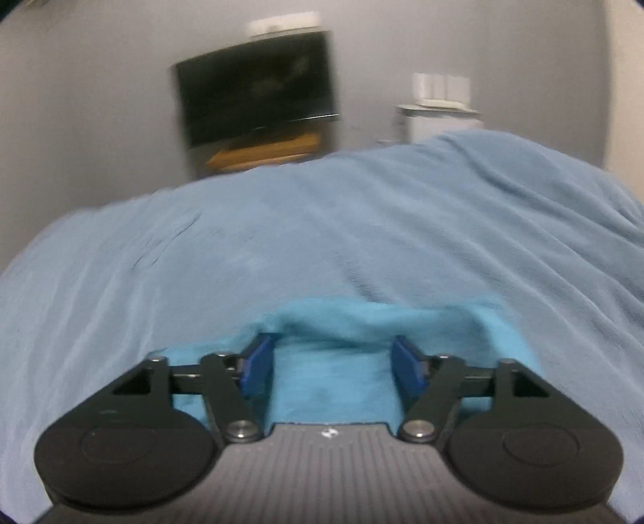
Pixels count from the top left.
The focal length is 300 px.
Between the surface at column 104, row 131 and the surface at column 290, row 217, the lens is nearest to the surface at column 290, row 217.
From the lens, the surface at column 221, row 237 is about 0.45 m away.
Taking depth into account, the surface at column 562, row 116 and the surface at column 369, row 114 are 1.36 m apart.
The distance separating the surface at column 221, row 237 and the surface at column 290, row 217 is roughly 0.11 m.
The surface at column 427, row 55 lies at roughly 1.22 m from the camera.
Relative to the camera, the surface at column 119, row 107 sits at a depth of 1.26 m.
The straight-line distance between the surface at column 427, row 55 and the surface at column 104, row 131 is 1.93 m.
